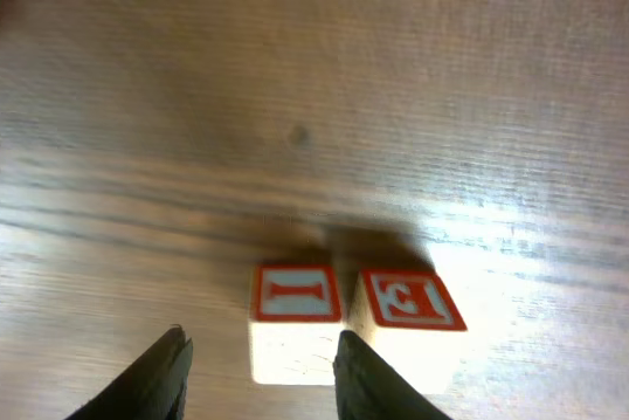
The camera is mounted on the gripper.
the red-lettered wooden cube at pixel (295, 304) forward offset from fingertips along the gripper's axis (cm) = 3
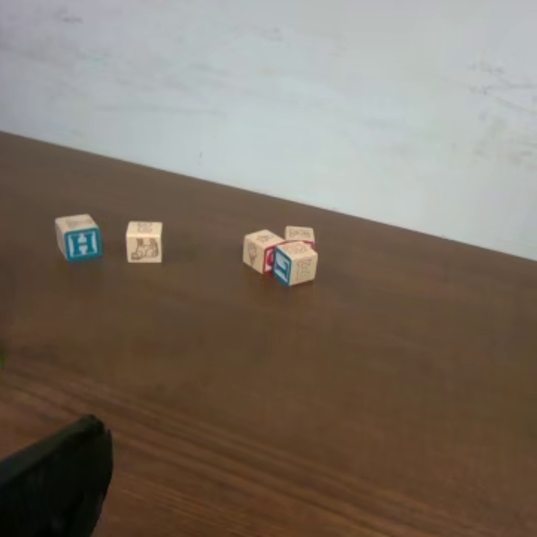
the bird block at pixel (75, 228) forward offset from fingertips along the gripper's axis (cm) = 34
